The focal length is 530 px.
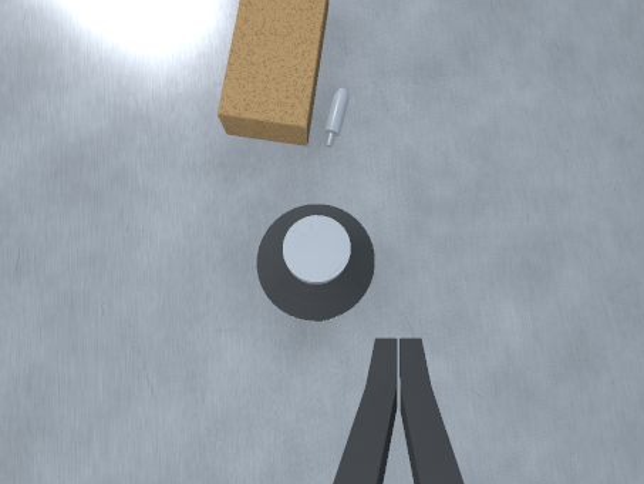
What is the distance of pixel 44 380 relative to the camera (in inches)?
15.20

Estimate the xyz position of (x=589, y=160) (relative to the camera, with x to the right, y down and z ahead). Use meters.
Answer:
(0.225, -0.069, 0.412)

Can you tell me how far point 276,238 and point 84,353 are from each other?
0.192 metres

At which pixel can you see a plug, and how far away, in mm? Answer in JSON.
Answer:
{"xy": [336, 116], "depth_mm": 402}

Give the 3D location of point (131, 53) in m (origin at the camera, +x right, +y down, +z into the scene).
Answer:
(-0.143, -0.147, 0.421)

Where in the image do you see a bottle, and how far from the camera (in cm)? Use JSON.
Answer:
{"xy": [316, 262], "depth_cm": 23.8}

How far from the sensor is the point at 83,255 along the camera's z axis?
398 mm

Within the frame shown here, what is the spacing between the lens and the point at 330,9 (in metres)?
0.429

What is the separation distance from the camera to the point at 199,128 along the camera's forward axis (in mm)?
413

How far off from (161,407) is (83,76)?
248 millimetres

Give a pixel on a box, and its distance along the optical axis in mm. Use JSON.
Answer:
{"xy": [275, 53], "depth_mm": 378}

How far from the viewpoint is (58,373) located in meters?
0.387

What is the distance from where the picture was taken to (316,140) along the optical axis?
1.352ft

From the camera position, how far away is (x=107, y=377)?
0.386m

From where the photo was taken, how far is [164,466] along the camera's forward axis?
378 millimetres
